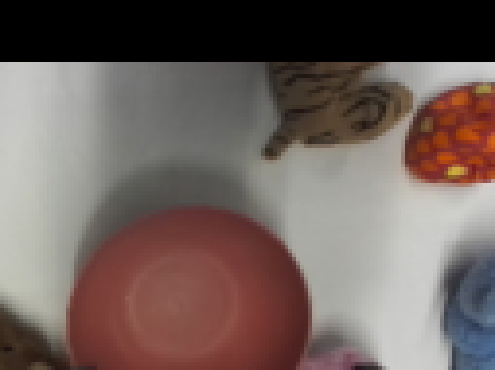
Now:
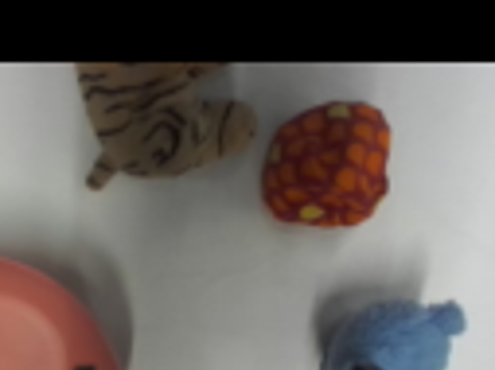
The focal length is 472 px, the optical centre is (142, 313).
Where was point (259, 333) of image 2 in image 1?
[396, 276]
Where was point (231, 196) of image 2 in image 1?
[380, 162]
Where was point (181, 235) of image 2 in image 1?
[337, 196]
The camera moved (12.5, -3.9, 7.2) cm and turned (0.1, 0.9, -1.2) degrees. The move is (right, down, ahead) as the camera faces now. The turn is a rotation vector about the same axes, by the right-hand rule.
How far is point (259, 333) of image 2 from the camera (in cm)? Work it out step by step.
Match in image 1: (396, 276)
Lens distortion: small
Corrected for the turn = (396, 276) rotated by (-0.1, -0.9, 1.2) degrees = (387, 282)
Parallax in x = 387 - 259 = 128 px
Pixels from centre = 387 - 142 = 245 px
Depth = (focal length * move right - pixels from centre * move ahead) / parallax = (472 * 12.5 - 245 * 7.2) / 128 = (5900 - 1764) / 128 = 4136 / 128 = 32.3 cm
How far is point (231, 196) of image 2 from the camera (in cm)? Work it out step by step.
Match in image 1: (380, 162)
Lens distortion: small
Corrected for the turn = (380, 162) rotated by (-0.1, -0.9, 1.2) degrees = (374, 169)
Parallax in x = 374 - 231 = 143 px
Pixels from centre = 374 - 142 = 232 px
Depth = (focal length * move right - pixels from centre * move ahead) / parallax = (472 * 12.5 - 232 * 7.2) / 143 = (5900 - 1670.4) / 143 = 4229.6 / 143 = 29.6 cm
